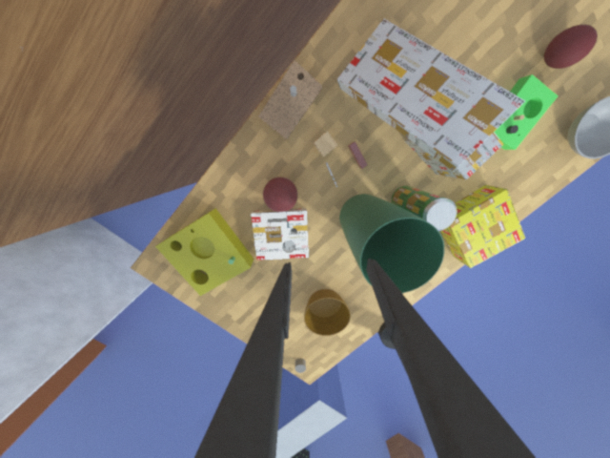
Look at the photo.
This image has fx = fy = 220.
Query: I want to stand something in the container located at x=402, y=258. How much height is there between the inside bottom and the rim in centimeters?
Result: 19.6 centimeters
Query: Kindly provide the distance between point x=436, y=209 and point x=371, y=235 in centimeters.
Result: 13.6 centimeters
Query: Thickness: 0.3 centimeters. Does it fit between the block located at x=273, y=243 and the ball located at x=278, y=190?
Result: Yes
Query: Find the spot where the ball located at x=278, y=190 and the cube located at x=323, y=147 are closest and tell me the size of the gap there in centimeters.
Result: 7.5 centimeters
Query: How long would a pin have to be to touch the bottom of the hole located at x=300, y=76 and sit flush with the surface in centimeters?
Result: 1.2 centimeters
